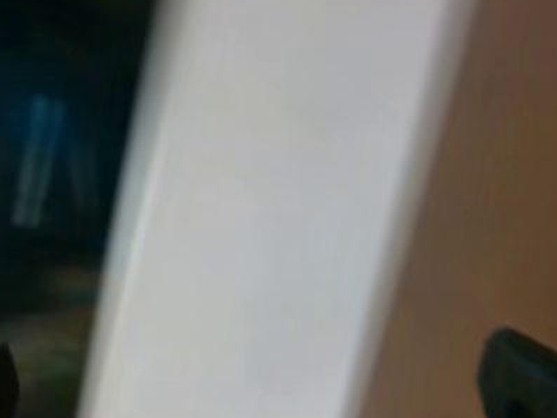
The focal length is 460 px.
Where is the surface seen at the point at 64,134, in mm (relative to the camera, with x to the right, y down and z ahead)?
(-1160, -401, 2368)

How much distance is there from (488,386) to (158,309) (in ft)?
1.938

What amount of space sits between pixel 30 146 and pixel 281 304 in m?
2.222

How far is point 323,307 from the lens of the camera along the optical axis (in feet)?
2.138

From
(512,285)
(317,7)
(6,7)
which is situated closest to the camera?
(512,285)

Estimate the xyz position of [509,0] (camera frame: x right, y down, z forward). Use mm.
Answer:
(261, -236, 545)

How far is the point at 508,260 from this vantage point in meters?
0.427

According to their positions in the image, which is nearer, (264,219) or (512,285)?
(512,285)

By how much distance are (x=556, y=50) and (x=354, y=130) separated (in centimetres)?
25.4

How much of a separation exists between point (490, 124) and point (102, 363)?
0.587 m

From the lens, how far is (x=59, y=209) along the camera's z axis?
2391 millimetres

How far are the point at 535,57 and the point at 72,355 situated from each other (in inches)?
102.31

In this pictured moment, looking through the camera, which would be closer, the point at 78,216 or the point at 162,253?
the point at 162,253

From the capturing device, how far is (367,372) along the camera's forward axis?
2.172 feet

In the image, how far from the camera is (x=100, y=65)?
236.6cm

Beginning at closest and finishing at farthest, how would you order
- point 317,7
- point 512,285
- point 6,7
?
point 512,285 < point 317,7 < point 6,7

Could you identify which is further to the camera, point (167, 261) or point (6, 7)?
point (6, 7)

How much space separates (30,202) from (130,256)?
2.080 meters

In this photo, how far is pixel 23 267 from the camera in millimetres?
2385

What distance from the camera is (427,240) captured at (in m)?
0.591

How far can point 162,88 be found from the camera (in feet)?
2.042

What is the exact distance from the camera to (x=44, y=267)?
2401mm

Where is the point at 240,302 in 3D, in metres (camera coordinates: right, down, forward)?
(-0.055, 0.132, 0.643)
